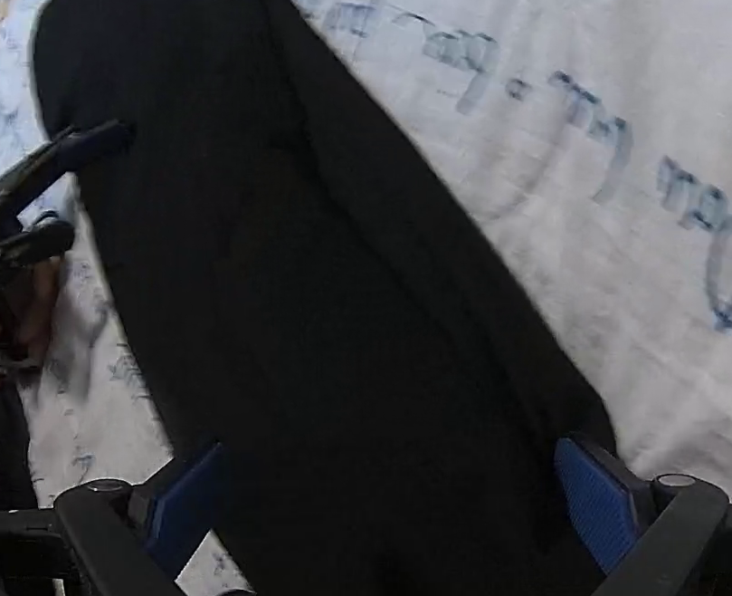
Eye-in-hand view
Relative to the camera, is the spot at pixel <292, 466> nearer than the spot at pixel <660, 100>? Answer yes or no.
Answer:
no
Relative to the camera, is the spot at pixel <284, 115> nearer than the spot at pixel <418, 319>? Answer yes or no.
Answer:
no
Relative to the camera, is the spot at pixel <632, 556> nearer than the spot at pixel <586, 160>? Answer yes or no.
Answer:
yes
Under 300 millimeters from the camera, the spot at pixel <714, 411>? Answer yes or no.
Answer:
yes
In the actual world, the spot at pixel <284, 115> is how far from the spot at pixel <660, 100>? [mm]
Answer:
162 millimeters
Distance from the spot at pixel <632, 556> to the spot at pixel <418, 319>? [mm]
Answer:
137 millimeters
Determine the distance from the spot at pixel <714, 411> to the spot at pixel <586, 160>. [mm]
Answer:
73 millimeters
